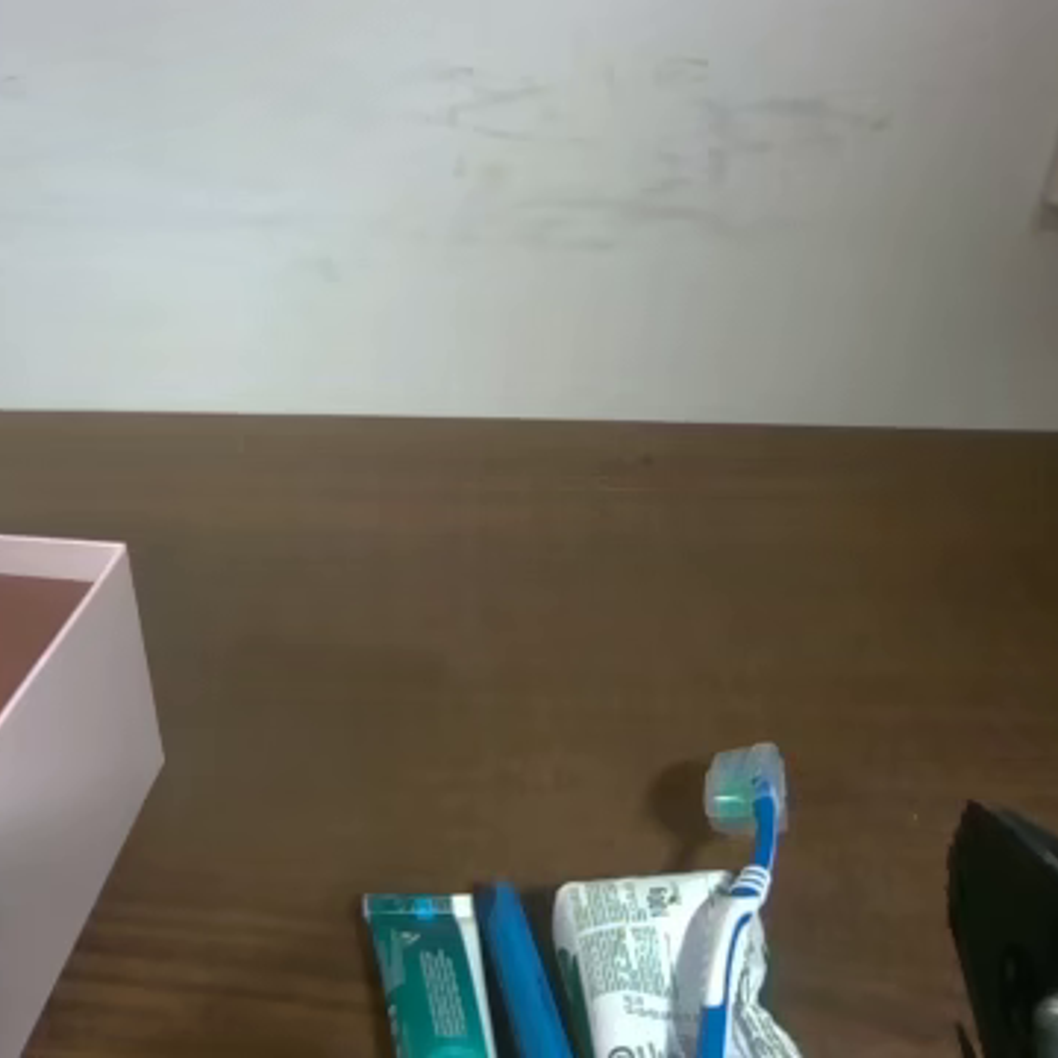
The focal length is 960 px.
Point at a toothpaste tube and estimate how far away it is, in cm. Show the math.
Pixel: (421, 927)
Opposite edges: (384, 982), (480, 968)
Apparent size = √((480 − 384)² + (982 − 968)²) = 97 px
True size ≈ 2.6 cm
Distance = focal length × true size / apparent size = 960 × 2.6 / 97 = 25.7 cm
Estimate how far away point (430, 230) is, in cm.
57.3
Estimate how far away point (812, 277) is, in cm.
57.6
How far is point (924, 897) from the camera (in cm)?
29.7
